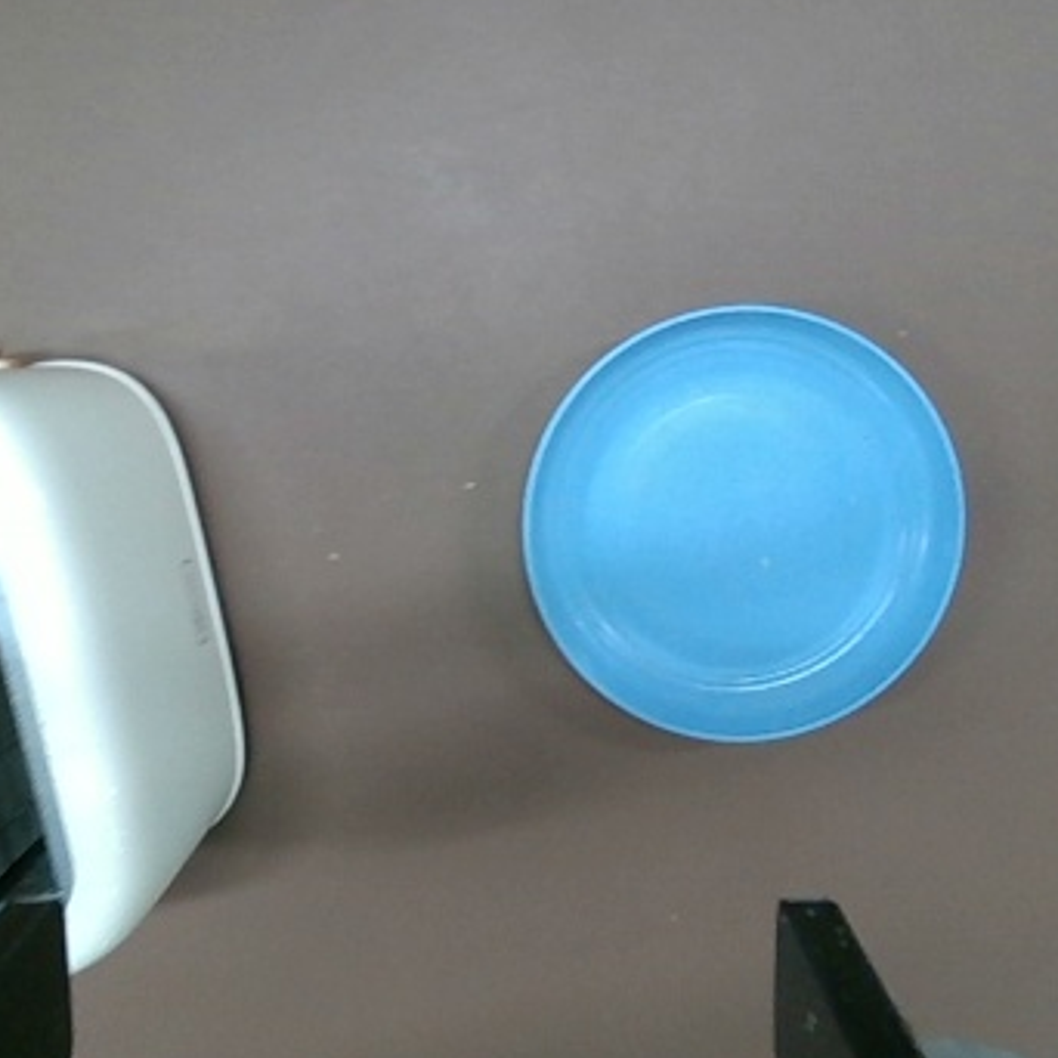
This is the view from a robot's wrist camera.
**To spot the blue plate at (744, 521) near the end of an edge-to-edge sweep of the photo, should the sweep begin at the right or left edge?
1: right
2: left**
2: left

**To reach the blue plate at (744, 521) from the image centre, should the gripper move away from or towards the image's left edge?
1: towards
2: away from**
2: away from

